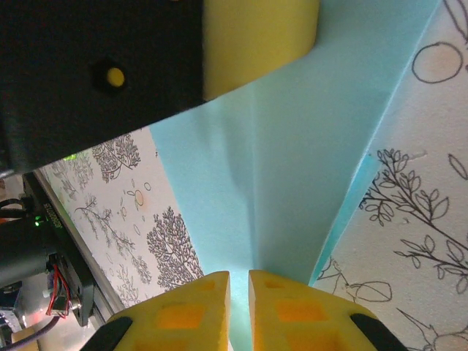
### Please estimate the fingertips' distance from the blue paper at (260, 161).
Approximately 1.6 in.

